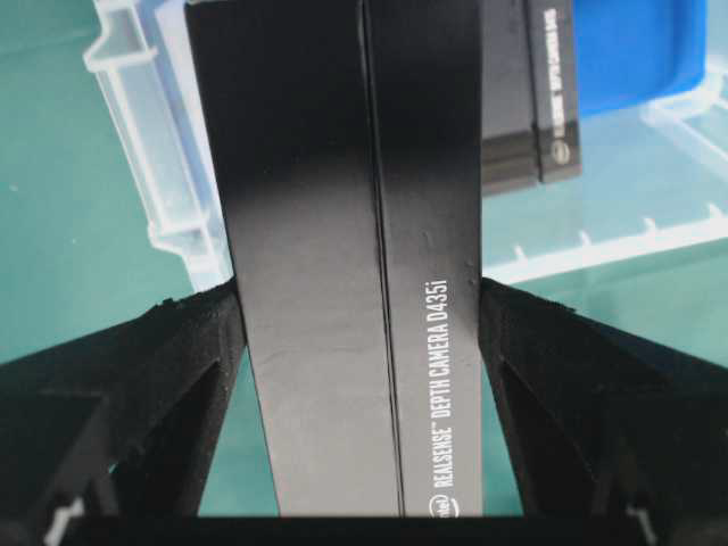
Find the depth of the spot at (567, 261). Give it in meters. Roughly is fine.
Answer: 0.33 meters
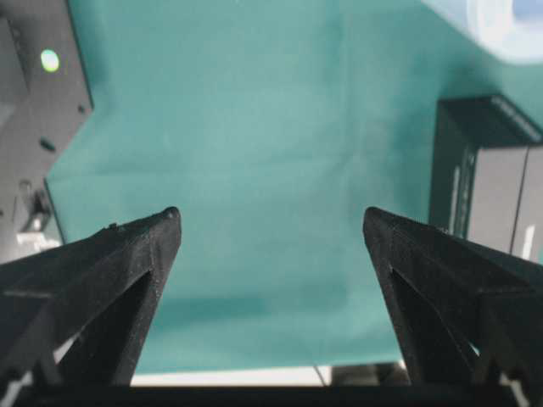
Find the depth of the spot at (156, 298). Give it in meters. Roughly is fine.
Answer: 0.15 meters
